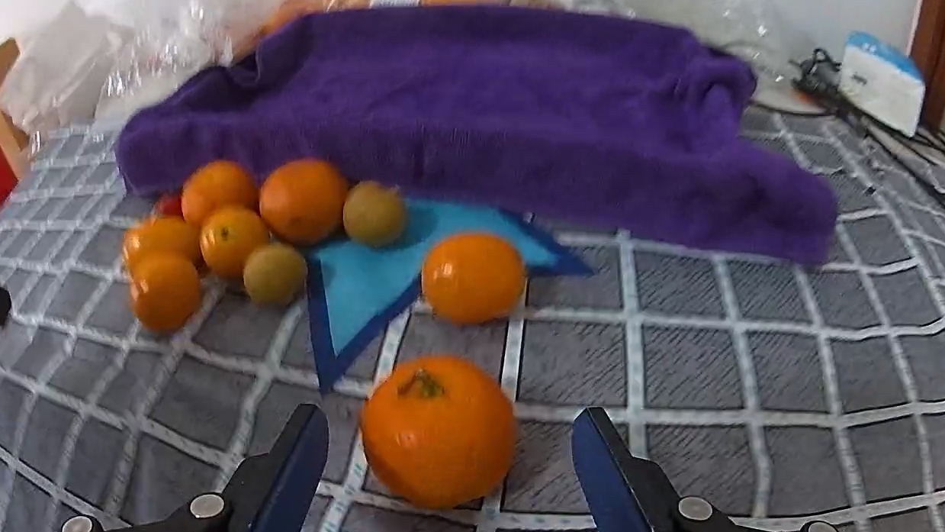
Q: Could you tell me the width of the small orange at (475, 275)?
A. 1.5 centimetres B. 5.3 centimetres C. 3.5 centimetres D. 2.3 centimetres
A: C
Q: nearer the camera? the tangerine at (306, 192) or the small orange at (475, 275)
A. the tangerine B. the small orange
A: B
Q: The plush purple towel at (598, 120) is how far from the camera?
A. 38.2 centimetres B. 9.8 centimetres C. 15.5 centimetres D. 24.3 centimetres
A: D
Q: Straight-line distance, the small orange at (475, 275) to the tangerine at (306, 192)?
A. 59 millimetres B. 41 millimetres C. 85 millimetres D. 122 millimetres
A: C
